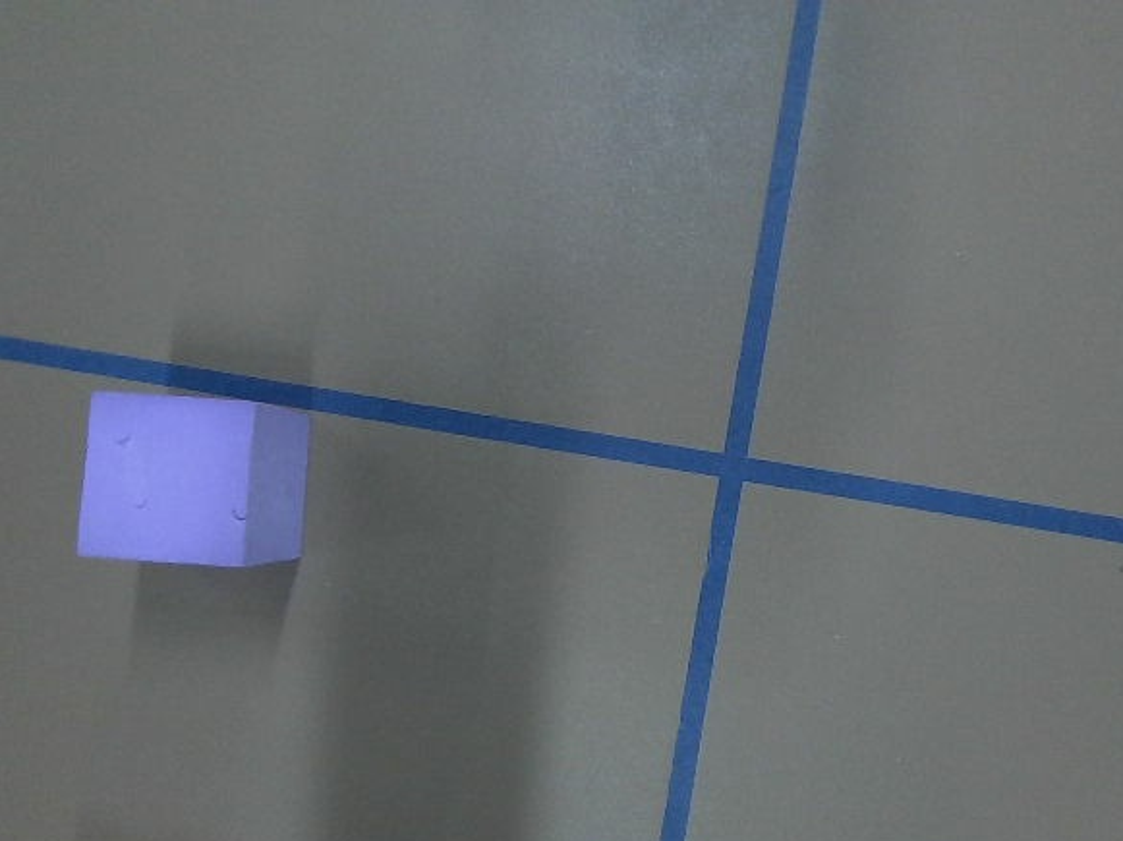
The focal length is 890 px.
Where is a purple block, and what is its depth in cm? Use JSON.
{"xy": [192, 482], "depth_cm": 32.2}
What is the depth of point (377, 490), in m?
0.38
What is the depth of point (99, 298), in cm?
38.5
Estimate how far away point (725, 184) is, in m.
0.38
